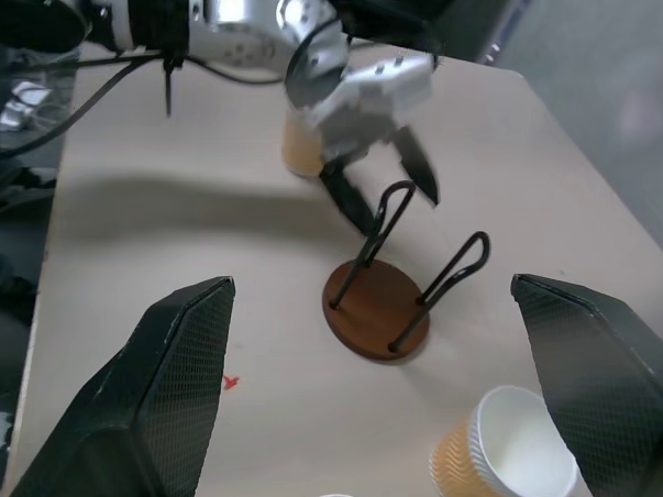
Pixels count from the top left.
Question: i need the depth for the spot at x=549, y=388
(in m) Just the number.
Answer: 0.086

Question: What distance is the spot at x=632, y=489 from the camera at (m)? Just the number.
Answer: 0.065

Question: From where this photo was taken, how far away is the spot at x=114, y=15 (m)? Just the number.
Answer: 0.284

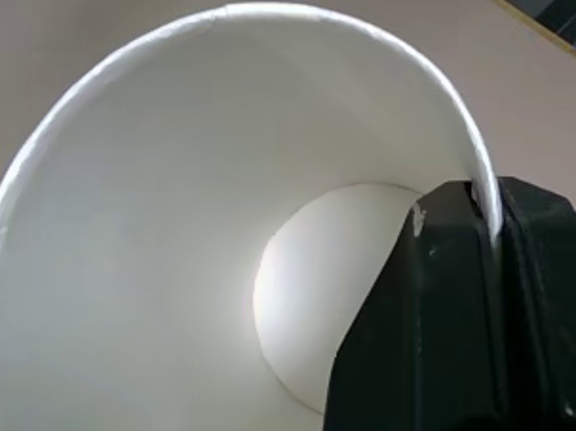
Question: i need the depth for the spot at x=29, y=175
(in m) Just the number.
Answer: 0.099

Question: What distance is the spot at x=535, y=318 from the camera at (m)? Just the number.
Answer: 0.065

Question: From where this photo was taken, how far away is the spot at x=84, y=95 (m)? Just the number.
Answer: 0.097

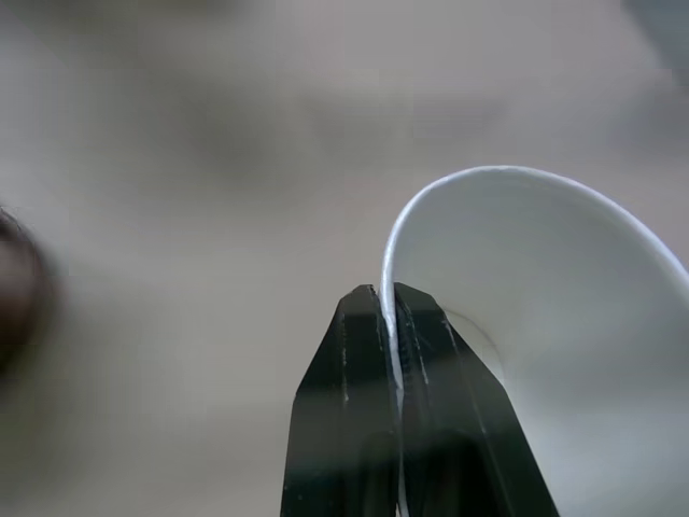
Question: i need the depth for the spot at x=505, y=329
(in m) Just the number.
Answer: 0.140

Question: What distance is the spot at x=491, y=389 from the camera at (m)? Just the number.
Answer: 0.063

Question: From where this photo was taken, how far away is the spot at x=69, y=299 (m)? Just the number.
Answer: 0.193

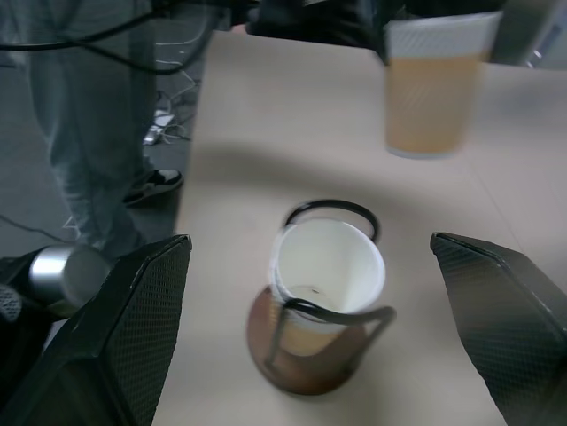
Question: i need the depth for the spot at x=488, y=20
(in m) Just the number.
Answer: 0.187

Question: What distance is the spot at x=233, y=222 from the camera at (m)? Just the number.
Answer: 0.378

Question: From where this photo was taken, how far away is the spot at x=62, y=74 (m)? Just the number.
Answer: 0.683

